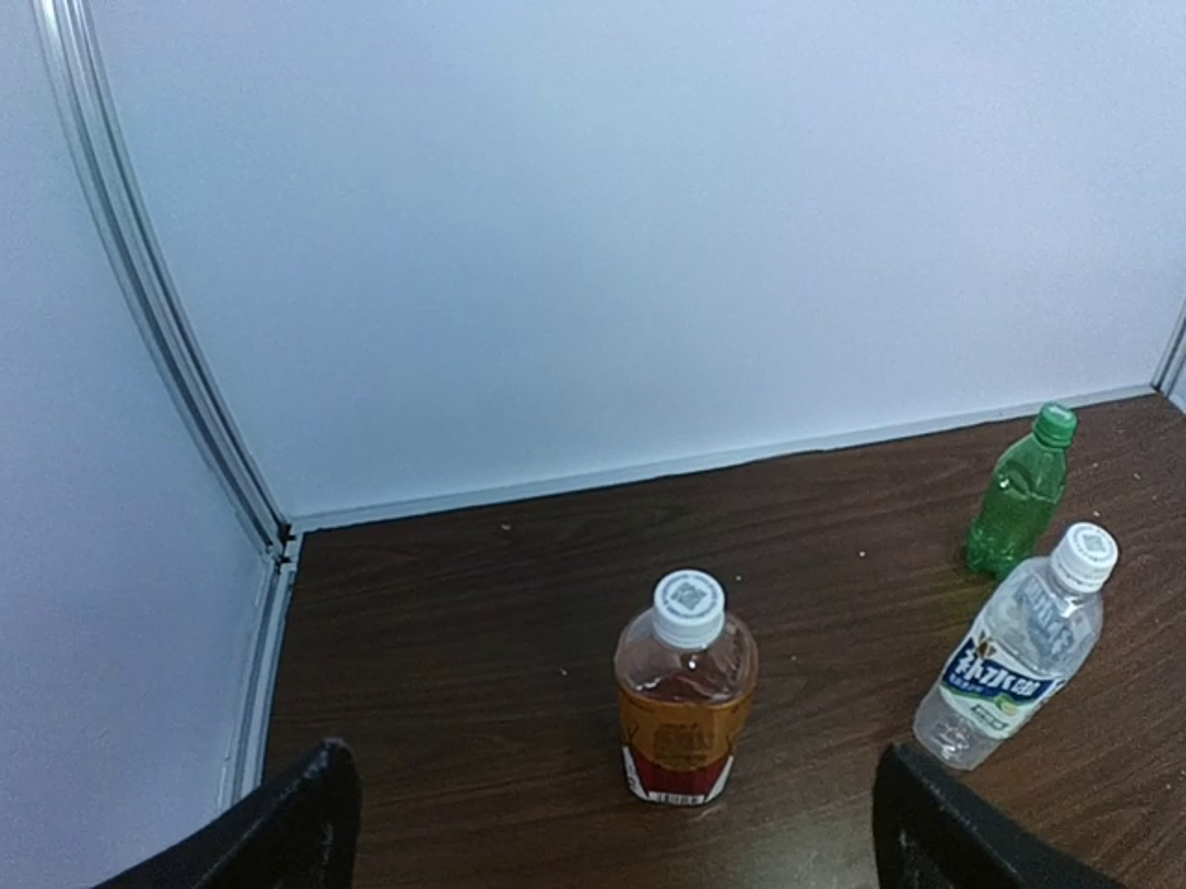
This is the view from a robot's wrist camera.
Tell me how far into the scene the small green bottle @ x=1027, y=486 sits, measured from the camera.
39.4 centimeters
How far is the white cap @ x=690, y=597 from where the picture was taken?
25.5 centimeters
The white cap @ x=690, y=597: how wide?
2.9 centimeters
